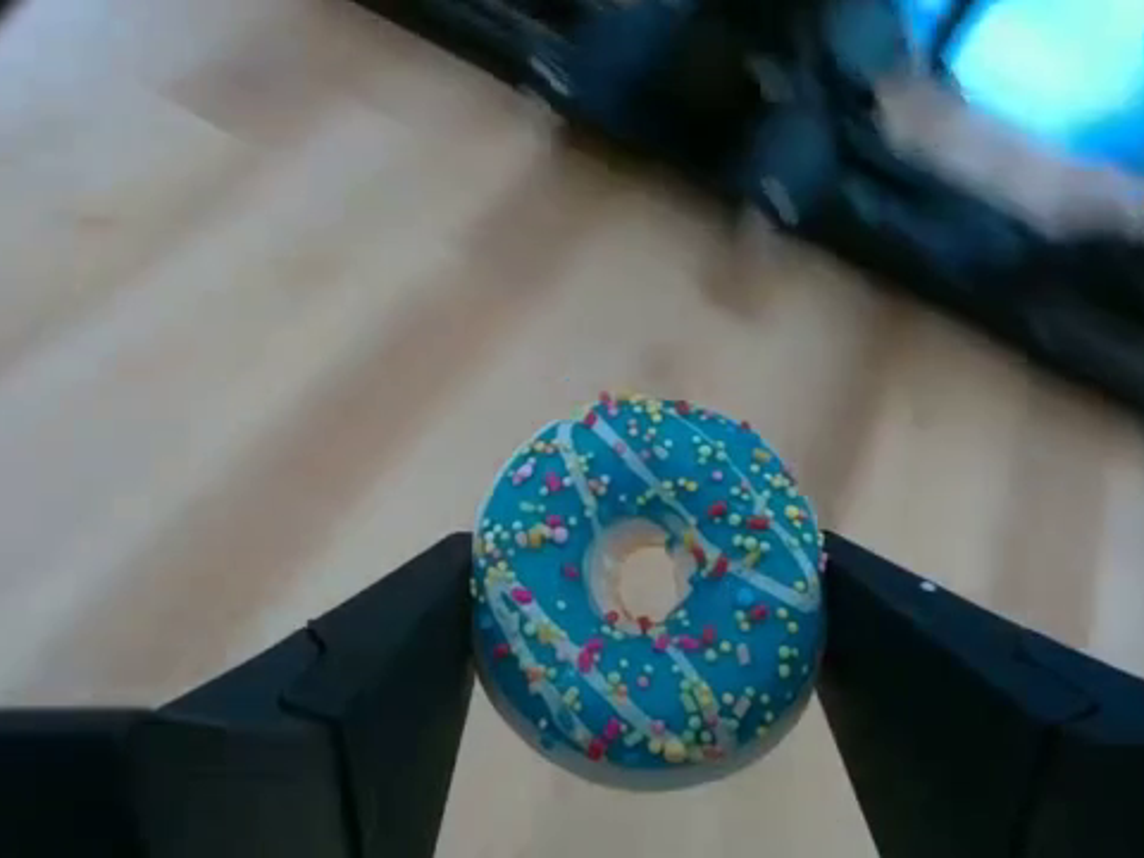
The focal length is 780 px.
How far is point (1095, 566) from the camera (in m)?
0.268
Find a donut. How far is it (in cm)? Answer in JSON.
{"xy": [651, 699], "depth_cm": 8.0}
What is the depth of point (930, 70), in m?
0.421
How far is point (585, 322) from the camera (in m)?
0.278
